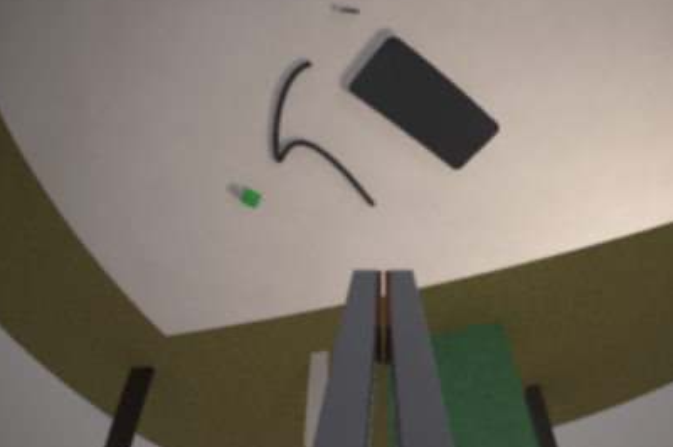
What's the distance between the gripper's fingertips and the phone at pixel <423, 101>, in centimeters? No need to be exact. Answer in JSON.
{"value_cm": 26}

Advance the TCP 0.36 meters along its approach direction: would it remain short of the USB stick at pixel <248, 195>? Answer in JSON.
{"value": false}

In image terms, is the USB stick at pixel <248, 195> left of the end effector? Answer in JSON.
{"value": true}

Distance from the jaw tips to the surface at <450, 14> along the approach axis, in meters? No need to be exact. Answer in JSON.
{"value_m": 0.27}

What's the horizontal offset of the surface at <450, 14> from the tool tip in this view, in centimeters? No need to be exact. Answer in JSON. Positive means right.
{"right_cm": 6}

